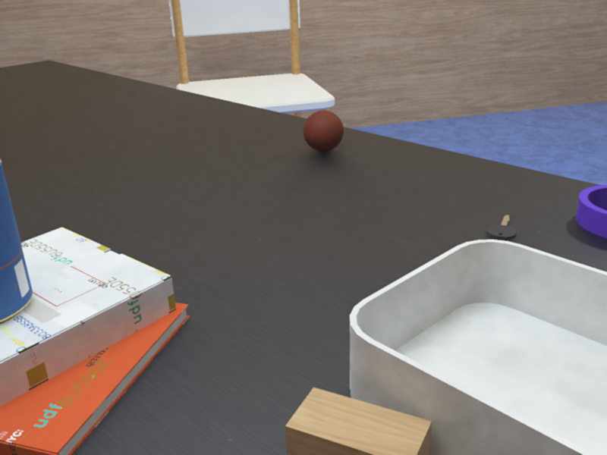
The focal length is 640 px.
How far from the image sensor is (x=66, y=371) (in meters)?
0.44

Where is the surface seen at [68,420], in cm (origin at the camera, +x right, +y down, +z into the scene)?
(-14.4, 11.8, 39.2)

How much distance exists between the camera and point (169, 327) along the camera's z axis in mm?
490

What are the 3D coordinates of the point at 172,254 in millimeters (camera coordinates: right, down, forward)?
(-127, 26, 621)

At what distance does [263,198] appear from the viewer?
29.35 inches

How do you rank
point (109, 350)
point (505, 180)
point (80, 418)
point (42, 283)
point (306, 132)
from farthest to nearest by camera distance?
point (306, 132)
point (505, 180)
point (42, 283)
point (109, 350)
point (80, 418)

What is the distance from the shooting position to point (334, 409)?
36.9 centimetres

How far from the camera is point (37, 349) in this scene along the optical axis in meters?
0.42

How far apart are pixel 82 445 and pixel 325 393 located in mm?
151

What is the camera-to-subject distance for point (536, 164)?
2.63m

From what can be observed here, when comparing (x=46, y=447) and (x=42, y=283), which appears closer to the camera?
(x=46, y=447)

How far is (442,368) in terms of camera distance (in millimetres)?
439

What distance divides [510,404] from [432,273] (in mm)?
106

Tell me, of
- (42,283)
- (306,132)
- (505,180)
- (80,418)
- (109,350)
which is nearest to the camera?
(80,418)

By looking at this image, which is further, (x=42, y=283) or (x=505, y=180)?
(x=505, y=180)

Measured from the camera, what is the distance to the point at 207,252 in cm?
62.2

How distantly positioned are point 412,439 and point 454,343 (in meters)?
0.13

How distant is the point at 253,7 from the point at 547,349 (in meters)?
1.84

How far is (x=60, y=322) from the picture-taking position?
1.437ft

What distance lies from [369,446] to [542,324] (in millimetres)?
207

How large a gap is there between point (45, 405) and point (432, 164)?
0.57m

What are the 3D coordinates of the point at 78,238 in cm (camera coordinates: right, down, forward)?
(-19.8, 1.0, 56.2)

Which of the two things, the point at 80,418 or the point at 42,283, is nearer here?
the point at 80,418
